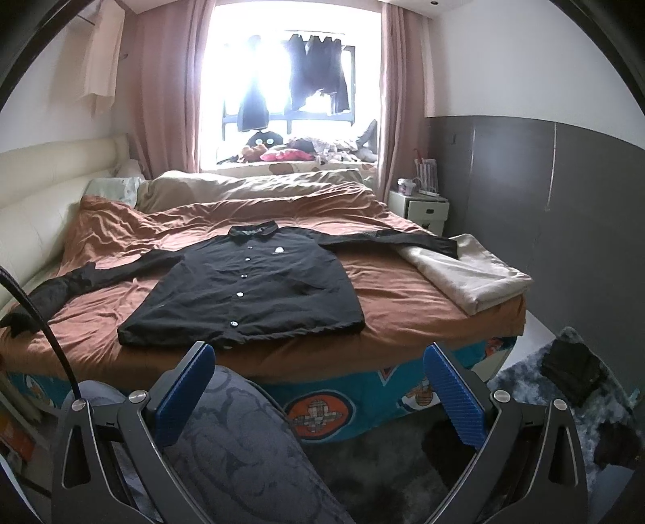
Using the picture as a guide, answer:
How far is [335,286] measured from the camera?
565mm

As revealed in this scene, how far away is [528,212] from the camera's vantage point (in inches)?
42.81

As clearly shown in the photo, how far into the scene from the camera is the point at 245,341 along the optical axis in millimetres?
376

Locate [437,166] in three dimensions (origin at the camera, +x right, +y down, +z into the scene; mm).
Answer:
(1095, -887, 1989)

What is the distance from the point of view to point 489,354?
0.55 metres

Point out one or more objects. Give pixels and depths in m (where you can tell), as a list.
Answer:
- folded beige cloth (468, 274): 0.552 m
- white nightstand (423, 210): 1.776 m
- shirt (250, 286)

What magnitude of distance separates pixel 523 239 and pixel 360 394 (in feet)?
4.71

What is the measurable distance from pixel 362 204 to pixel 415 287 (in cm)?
82.2

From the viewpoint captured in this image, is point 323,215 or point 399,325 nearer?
point 399,325

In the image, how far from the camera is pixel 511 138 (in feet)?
3.61

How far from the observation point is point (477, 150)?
145.5 centimetres

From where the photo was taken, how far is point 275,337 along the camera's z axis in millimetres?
395

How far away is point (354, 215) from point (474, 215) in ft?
3.52

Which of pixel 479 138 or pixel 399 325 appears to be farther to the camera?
pixel 479 138

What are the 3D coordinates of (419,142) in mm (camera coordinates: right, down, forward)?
(907, -1084, 1937)

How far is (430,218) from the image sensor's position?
1804 mm

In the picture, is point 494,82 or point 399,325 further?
point 494,82

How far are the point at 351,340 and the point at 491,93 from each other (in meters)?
1.91
